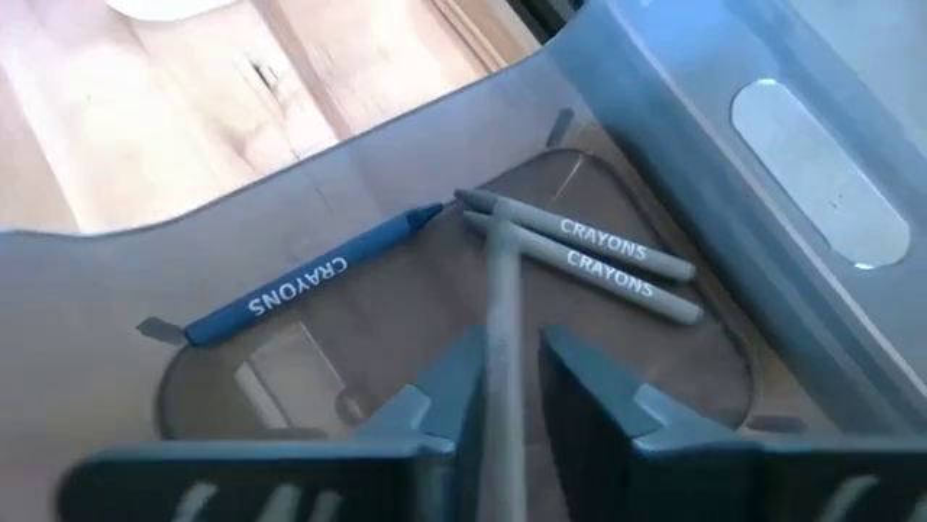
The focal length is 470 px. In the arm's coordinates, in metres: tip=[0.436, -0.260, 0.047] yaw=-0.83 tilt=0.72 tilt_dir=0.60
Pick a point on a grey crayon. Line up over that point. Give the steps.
Grey crayon: pixel (504, 319)
Where the gripper would land: (490, 365)
Offset right in the image ≈ 0.006 m
Offset up in the image ≈ 0.015 m
Image right, in the arm's axes = (cos(yaw), sin(yaw)) = (cos(-0.83), sin(-0.83)) = (0.675, -0.738)
Image up, in the arm's axes = (-sin(yaw), cos(yaw)) = (0.738, 0.675)
Move = offset right × image right + offset up × image up = 0.006 × (0.675, -0.738) + 0.015 × (0.738, 0.675) = (0.015, 0.006) m
Goal = tip + move = (0.436, -0.260) + (0.015, 0.006) = (0.451, -0.254) m
Distance to move = √(0.015² + 0.006²) = 0.016 m
Lined up before moving (within 0.02 m)? 0.016 < 0.02, so yes
